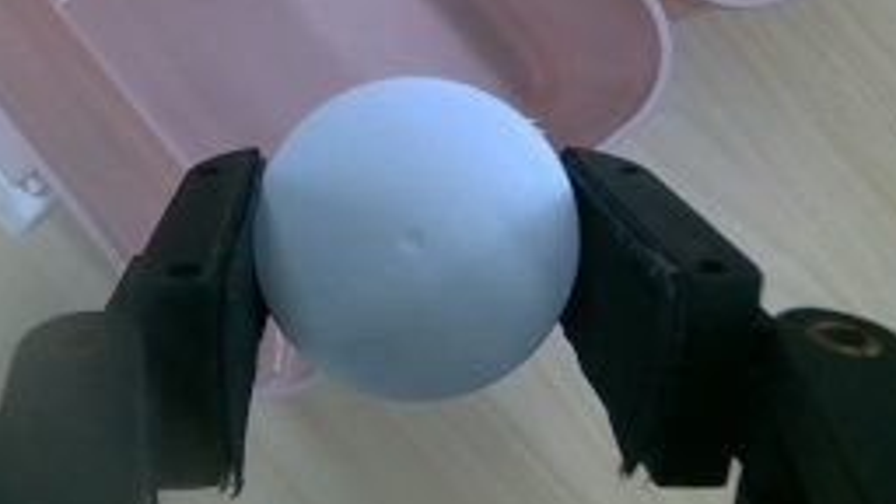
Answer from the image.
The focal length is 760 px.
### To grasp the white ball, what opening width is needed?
1.5 inches

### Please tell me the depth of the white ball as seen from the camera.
3.3 inches

